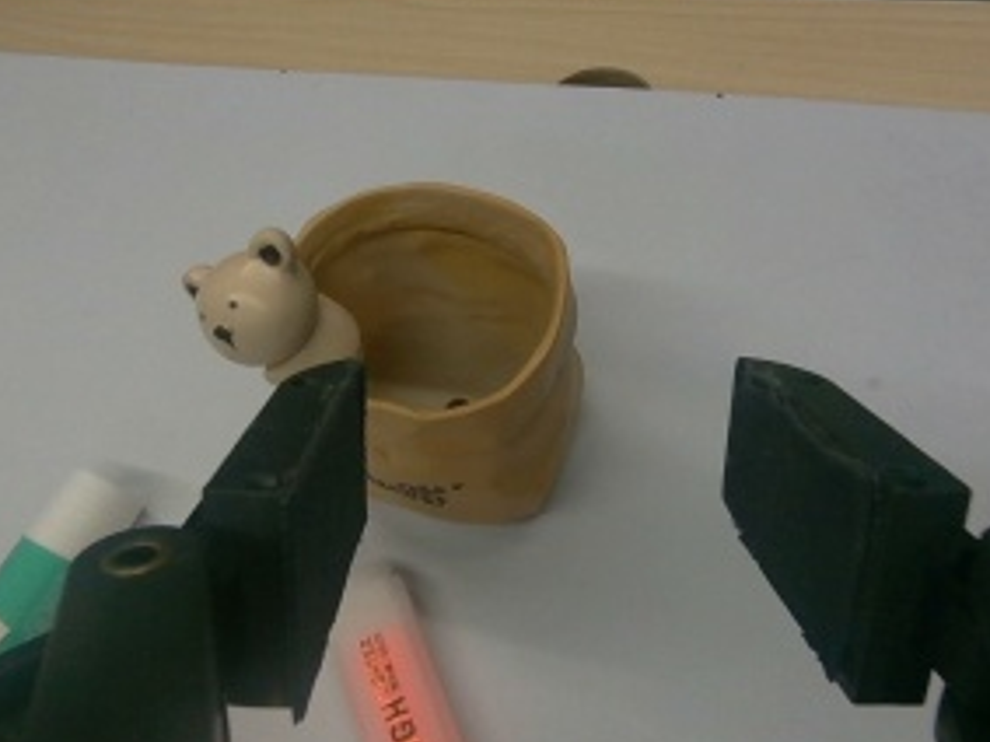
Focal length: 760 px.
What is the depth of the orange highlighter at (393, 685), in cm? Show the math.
Actual span ≈ 2.4 cm
Opposite edges: (350, 702), (435, 670)
Span in the image = √((435 − 350)² + (702 − 670)²) = 91 px
Depth = focal length × actual span / span in the image = 760 × 2.4 / 91 = 20.0 cm
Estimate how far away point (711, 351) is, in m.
0.247
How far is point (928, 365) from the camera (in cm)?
23.2
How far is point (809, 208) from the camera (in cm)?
26.8
